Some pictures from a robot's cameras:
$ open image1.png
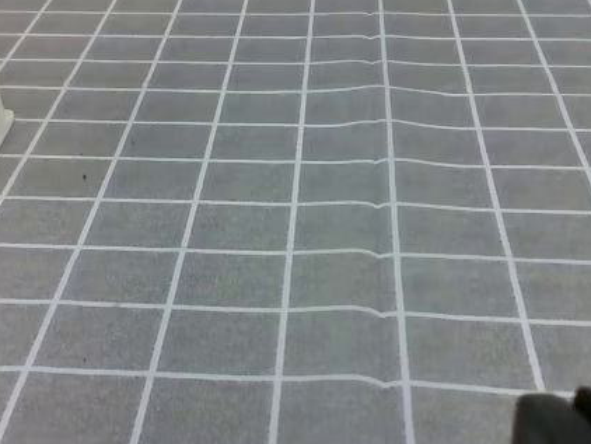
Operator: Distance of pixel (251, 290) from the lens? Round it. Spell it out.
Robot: thirty-five centimetres
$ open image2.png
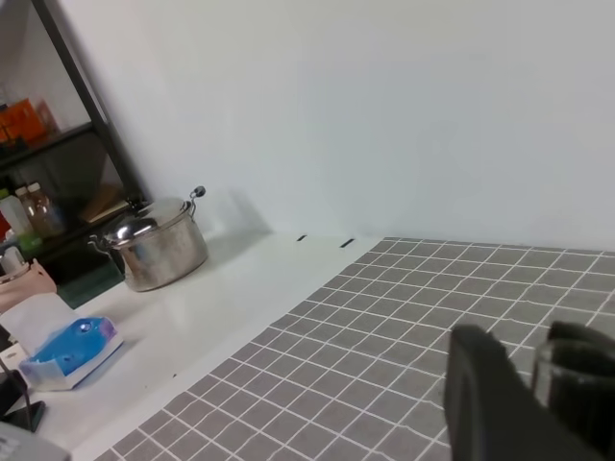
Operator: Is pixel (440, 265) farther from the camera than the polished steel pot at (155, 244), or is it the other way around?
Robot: the polished steel pot at (155, 244)
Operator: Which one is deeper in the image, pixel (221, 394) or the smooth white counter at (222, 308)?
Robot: the smooth white counter at (222, 308)
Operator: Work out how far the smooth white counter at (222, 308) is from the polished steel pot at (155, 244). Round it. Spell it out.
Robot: twenty-nine centimetres
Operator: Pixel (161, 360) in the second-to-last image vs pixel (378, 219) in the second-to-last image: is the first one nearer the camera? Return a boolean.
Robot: true
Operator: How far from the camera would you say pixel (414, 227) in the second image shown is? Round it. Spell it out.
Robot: ninety-eight centimetres
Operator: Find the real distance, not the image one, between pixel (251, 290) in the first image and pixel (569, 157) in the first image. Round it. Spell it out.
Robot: nineteen centimetres
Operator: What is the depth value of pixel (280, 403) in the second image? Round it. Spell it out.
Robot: sixty-eight centimetres
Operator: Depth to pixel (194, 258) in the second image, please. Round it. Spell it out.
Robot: one hundred twenty-nine centimetres
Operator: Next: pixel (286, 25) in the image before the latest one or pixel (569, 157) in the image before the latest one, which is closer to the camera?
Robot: pixel (569, 157) in the image before the latest one
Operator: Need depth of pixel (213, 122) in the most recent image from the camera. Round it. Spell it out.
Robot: one hundred twenty-eight centimetres
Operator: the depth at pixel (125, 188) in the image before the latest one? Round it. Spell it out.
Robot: forty-one centimetres
